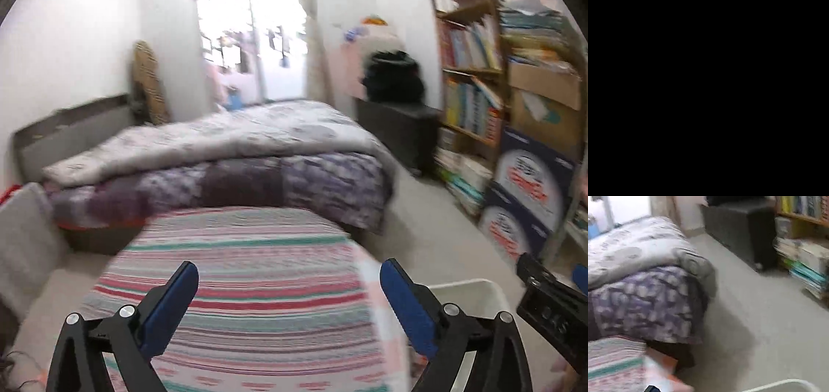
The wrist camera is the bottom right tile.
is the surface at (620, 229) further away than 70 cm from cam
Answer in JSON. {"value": true}
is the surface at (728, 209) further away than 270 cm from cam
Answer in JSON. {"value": false}
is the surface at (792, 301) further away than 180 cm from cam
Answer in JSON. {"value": false}
